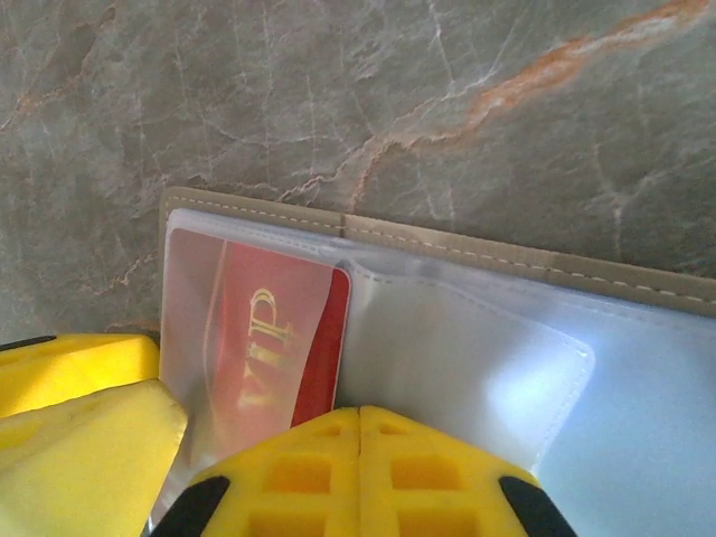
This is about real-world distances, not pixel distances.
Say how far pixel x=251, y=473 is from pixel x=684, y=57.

8.9 centimeters

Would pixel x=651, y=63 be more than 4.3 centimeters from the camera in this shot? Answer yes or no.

Yes

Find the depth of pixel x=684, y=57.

6.4 centimeters

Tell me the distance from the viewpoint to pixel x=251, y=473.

6.5 centimeters

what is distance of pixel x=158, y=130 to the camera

13.1 centimeters

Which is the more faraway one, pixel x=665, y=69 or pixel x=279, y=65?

Pixel x=279, y=65

